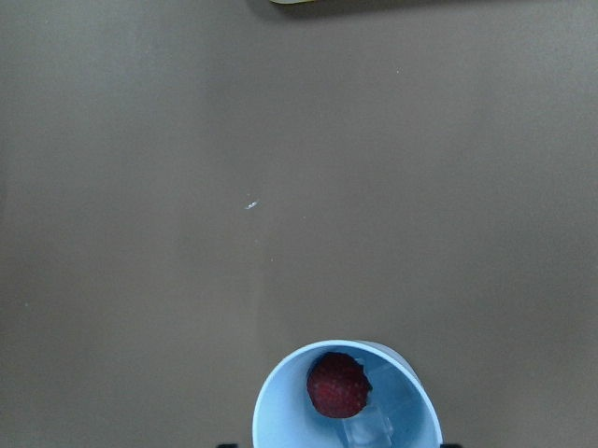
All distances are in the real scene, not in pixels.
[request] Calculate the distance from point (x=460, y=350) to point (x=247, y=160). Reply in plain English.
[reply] The vector from point (x=460, y=350) to point (x=247, y=160) has a length of 17.8 centimetres.
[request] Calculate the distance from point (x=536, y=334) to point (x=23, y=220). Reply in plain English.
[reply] The vector from point (x=536, y=334) to point (x=23, y=220) has a length of 37.1 centimetres.
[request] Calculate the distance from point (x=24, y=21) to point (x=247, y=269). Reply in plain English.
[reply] The vector from point (x=24, y=21) to point (x=247, y=269) has a length of 30.8 centimetres.
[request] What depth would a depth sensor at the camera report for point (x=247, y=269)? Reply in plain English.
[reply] The distance between the lens and point (x=247, y=269) is 28.4 centimetres.
